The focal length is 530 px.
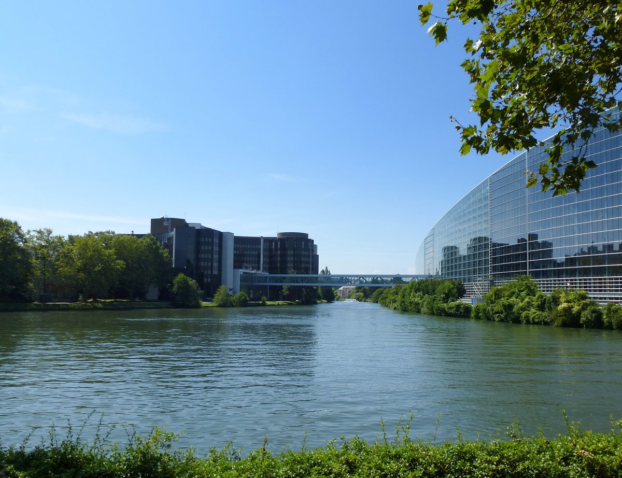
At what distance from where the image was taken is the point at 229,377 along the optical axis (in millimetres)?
32125

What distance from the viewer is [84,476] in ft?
31.7

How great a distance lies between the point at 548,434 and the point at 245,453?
1125cm

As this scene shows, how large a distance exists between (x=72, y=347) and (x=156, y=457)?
40.9 meters

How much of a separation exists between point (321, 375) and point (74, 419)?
15.7 metres

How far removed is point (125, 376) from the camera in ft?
105

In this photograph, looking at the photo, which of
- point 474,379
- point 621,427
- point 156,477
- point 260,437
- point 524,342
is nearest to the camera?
point 156,477

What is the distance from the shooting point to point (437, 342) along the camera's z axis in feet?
182

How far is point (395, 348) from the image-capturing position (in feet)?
164

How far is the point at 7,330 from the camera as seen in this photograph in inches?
2419

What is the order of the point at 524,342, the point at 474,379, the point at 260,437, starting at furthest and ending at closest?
the point at 524,342 → the point at 474,379 → the point at 260,437

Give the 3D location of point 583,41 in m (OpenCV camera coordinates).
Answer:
(6.07, -4.41, 11.77)

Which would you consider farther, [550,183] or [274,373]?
[274,373]

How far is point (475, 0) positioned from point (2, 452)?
44.1 ft

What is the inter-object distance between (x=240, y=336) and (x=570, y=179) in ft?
172

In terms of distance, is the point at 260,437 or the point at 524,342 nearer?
the point at 260,437

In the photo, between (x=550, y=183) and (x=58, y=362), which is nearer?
(x=550, y=183)

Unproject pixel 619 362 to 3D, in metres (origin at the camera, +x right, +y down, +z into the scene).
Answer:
(23.20, 9.27, 39.75)

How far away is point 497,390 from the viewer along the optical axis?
28516mm

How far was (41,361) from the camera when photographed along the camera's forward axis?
37.6 meters

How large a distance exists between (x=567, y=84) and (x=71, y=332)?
6262cm

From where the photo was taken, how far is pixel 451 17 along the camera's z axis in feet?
36.2

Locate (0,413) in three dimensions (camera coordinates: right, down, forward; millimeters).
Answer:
(-13102, 7388, 22297)
